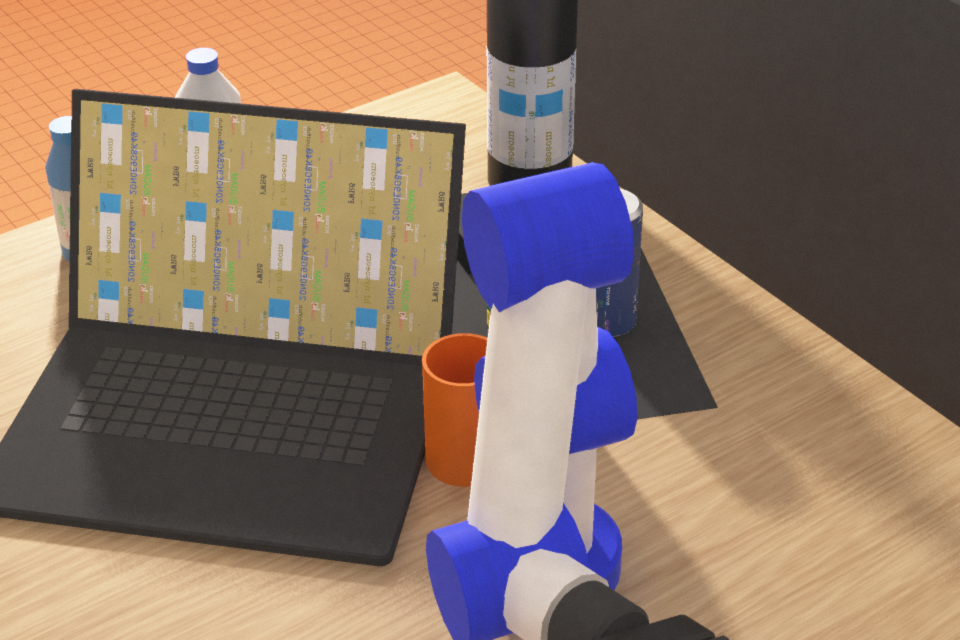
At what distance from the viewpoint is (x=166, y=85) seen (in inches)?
138.49

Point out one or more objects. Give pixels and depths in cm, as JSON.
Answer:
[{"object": "laptop", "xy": [243, 326], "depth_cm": 150.9}]

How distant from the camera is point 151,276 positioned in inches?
59.56

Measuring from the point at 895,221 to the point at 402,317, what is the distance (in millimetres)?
525

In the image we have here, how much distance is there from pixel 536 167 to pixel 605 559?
1.758 feet

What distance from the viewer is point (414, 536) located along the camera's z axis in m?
1.341

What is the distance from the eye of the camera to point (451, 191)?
145.1 cm

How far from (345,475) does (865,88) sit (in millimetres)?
652

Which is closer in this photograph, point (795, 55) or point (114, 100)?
point (114, 100)

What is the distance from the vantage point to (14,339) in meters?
1.543

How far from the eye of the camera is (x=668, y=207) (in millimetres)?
1985

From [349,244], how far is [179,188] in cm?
16.0

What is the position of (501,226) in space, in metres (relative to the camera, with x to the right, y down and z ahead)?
(0.014, -0.060, 1.089)

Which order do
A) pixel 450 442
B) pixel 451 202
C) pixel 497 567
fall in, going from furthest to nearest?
1. pixel 451 202
2. pixel 450 442
3. pixel 497 567

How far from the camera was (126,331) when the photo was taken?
60.20 inches

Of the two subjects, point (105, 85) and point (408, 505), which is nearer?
point (408, 505)

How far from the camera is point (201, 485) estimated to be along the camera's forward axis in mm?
1371

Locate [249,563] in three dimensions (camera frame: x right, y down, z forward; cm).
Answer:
(-18.1, 19.1, 131.9)
